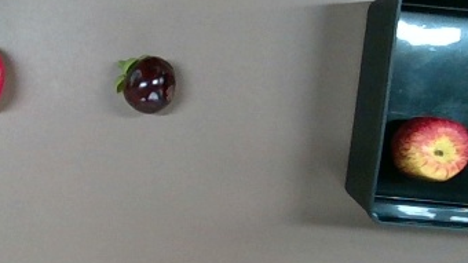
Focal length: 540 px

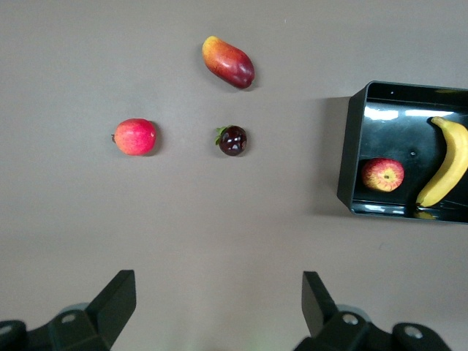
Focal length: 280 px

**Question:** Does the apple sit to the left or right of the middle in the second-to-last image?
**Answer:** right

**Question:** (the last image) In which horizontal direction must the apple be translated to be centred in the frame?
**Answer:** left

